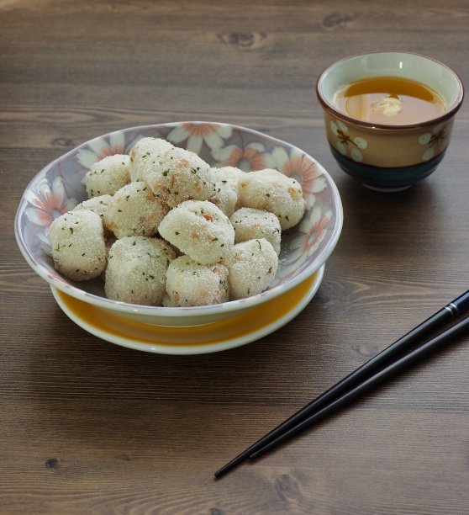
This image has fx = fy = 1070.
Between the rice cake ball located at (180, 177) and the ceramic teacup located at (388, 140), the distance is 14 centimetres.
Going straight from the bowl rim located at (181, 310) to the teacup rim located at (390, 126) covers 19 centimetres.
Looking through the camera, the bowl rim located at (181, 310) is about 51 centimetres away.
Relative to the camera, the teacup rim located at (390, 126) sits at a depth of 62 centimetres.
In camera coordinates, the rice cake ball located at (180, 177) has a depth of 56 centimetres.
